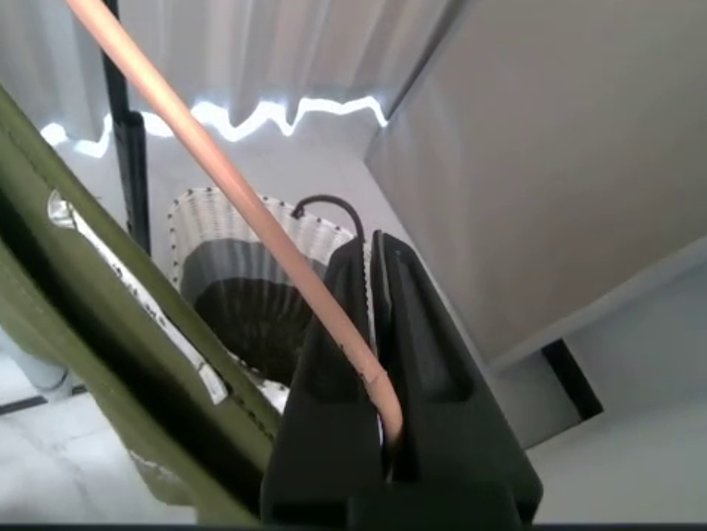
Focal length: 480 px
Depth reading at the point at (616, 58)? 95.8 centimetres
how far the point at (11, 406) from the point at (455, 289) 117.4 centimetres
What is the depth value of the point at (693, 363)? 108.1 centimetres
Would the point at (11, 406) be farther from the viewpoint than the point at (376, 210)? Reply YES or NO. NO
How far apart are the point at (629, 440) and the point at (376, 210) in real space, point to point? 96.4 centimetres
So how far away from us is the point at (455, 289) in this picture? 146.6 centimetres
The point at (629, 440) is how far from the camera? 115.4 centimetres
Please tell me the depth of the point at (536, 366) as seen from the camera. 144.1 centimetres
